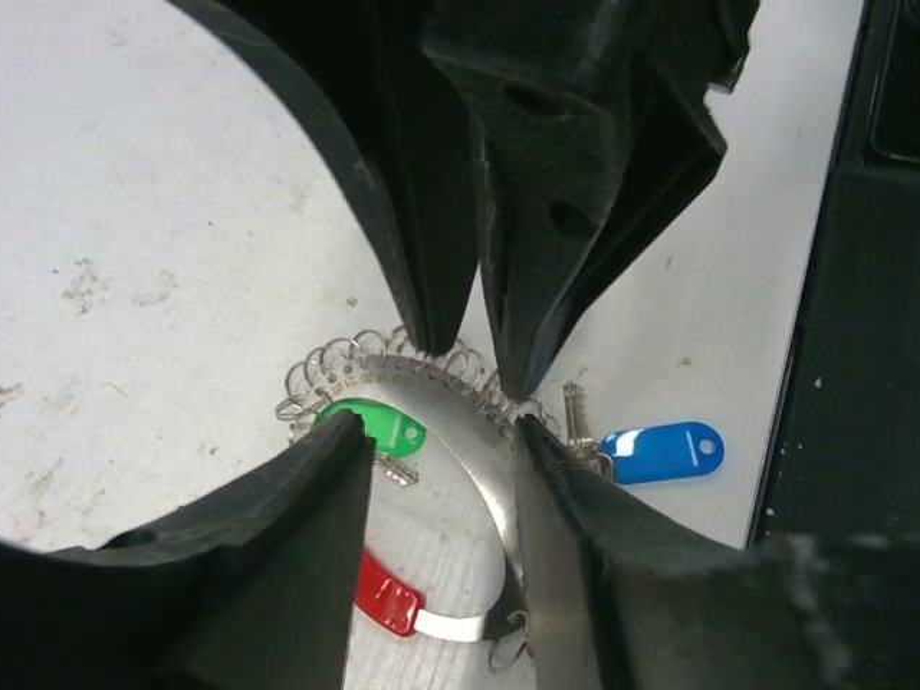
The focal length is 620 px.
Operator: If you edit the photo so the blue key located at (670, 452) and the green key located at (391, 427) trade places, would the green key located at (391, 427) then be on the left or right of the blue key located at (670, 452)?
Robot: Right.
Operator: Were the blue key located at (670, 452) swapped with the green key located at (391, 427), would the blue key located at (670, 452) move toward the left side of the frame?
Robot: Yes.
